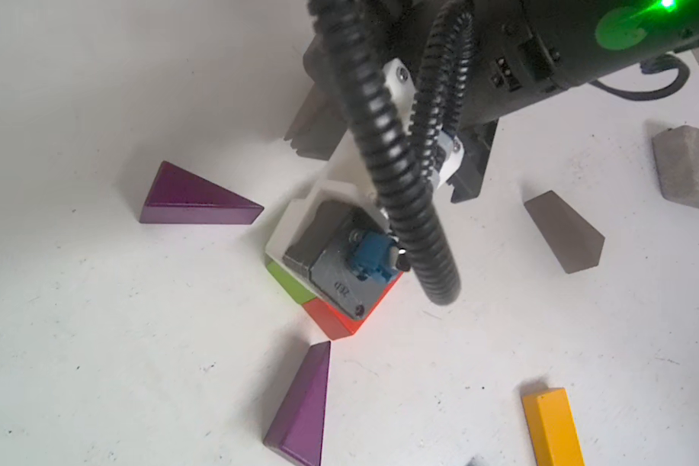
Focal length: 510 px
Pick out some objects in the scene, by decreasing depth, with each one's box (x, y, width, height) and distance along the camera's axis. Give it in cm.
gray block: [524, 191, 80, 82], 39.4 cm
purple triangular block: [139, 161, 124, 64], 26.6 cm

